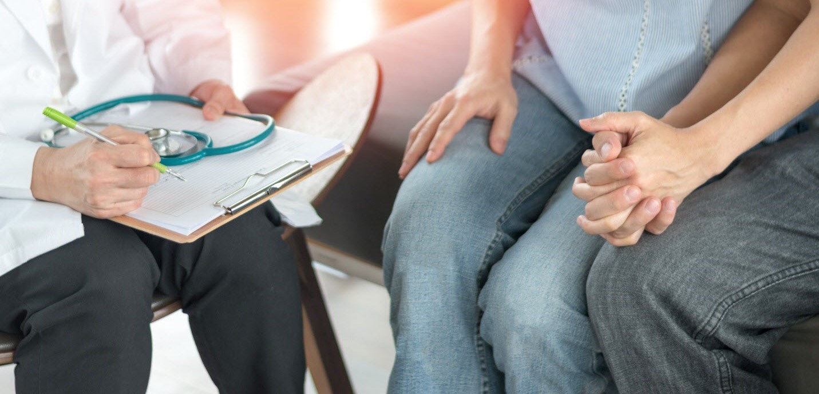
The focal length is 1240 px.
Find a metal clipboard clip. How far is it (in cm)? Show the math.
Position in the image: (266, 186)
Edge pixels: (222, 208), (311, 164)
Size in pixels = sqrt((311 - 222)^2 + (208 - 164)^2) = 99 px
Real size ≈ 10.0 cm
Depth = focal length * real size / size in pixels = 1240 * 10.0 / 99 = 125.3 cm
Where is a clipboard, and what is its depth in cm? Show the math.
Position in the image: (241, 201)
Edge pixels: (114, 221), (351, 150)
Size in pixels = sqrt((351 - 114)^2 + (221 - 150)^2) = 247 px
Real size ≈ 24.7 cm
Depth = focal length * real size / size in pixels = 1240 * 24.7 / 247 = 124.0 cm
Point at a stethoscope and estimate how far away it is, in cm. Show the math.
Position in the image: (168, 137)
Edge pixels: (43, 130), (269, 135)
Size in pixels = sqrt((269 - 43)^2 + (135 - 130)^2) = 226 px
Real size ≈ 24.8 cm
Depth = focal length * real size / size in pixels = 1240 * 24.8 / 226 = 136.1 cm
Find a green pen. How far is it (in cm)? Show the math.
Position in the image: (97, 136)
Edge pixels: (43, 110), (185, 180)
Size in pixels = sqrt((185 - 43)^2 + (180 - 110)^2) = 158 px
Real size ≈ 16.1 cm
Depth = focal length * real size / size in pixels = 1240 * 16.1 / 158 = 126.4 cm
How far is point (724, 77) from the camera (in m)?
1.32
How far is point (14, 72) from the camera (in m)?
1.36
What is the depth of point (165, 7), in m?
1.57
